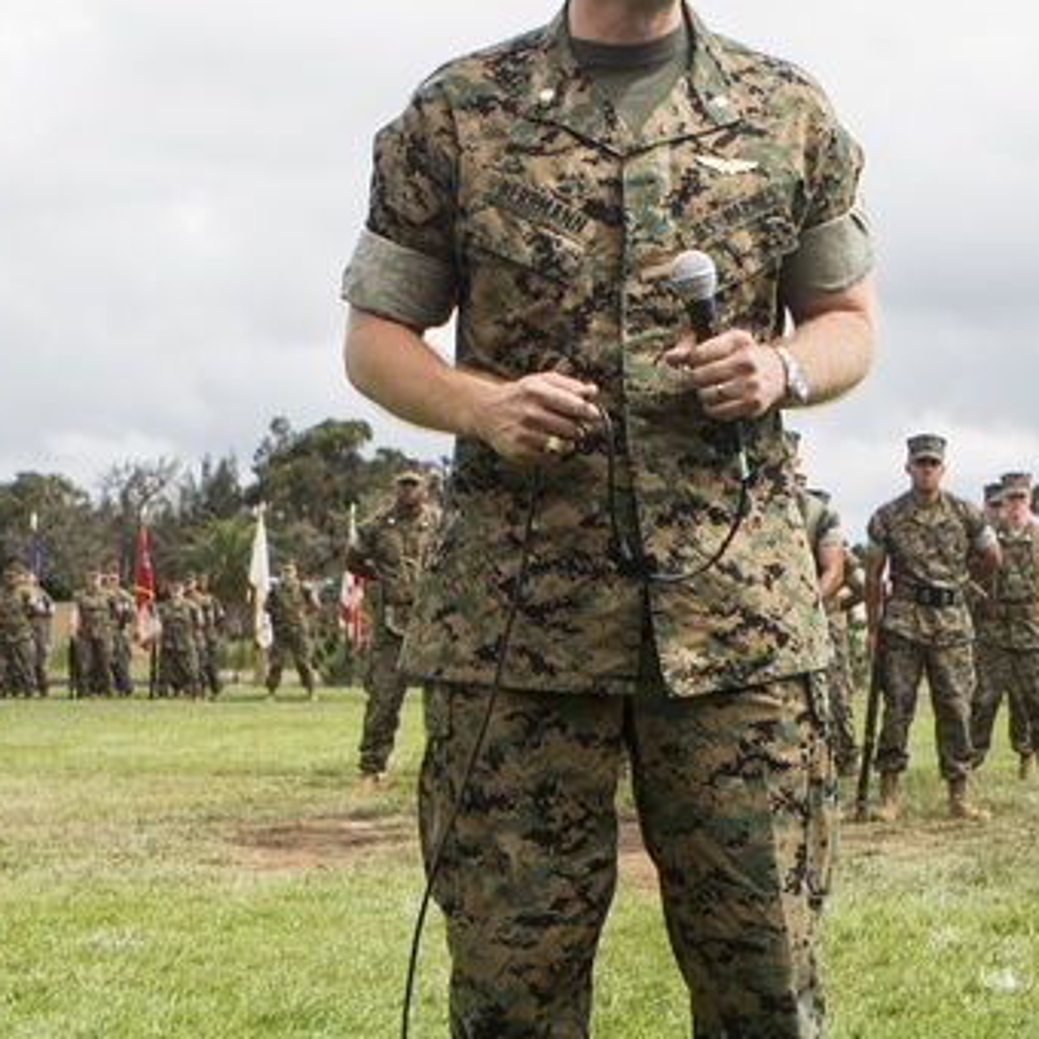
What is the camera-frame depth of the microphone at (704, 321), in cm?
364.1
